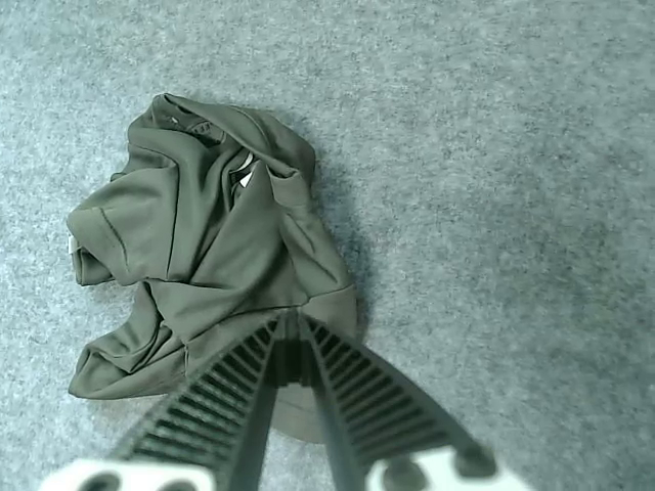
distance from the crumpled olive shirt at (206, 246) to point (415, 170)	0.146 m
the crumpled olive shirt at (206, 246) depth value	0.290 m
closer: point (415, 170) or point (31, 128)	point (415, 170)
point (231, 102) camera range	0.343 m
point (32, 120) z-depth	0.369 m
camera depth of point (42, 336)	0.338 m
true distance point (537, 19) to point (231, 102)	0.222 m
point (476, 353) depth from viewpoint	0.287 m
